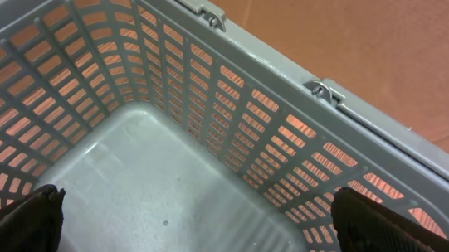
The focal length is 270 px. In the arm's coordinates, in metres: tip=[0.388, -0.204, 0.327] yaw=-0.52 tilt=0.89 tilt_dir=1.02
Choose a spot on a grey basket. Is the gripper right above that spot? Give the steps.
Grey basket: pixel (215, 87)
Where the gripper would land: (197, 227)
Error right in the image ~ 0.014 m
Error up in the image ~ 0.127 m
Image right, in the arm's axes = (cos(yaw), sin(yaw)) = (cos(-0.52), sin(-0.52)) = (0.868, -0.497)
Image up, in the arm's axes = (-sin(yaw), cos(yaw)) = (0.497, 0.868)
Move = error right * image right + error up * image up = 0.014 * (0.868, -0.497) + 0.127 * (0.497, 0.868) = (0.075, 0.103) m
New position = tip + move = (0.388, -0.204) + (0.075, 0.103) = (0.463, -0.101) m
Length of the move = sqrt(0.075**2 + 0.103**2) = 0.127 m
Lined up (within 0.02 m)? 0.127 >= 0.02, so no
